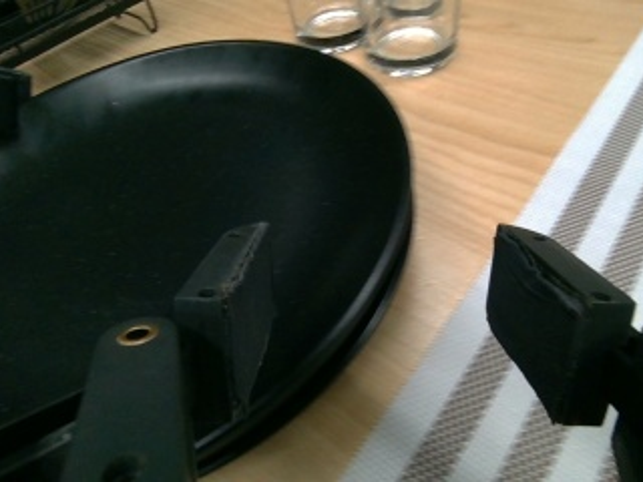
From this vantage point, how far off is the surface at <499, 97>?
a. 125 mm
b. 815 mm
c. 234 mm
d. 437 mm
c
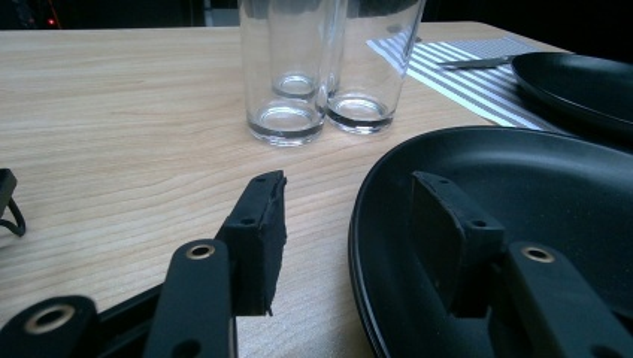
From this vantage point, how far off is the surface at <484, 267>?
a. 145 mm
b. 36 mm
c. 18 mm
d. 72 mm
d
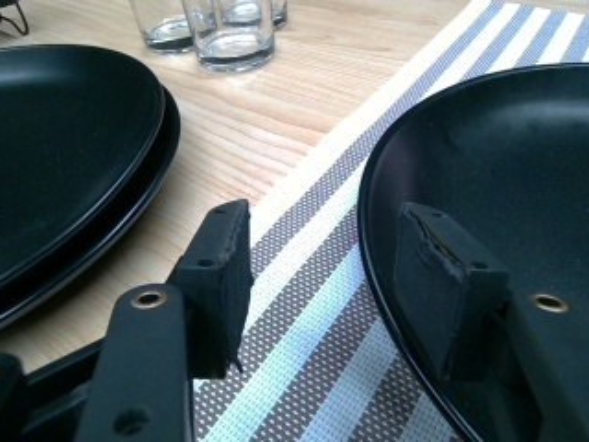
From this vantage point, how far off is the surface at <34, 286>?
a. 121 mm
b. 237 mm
a
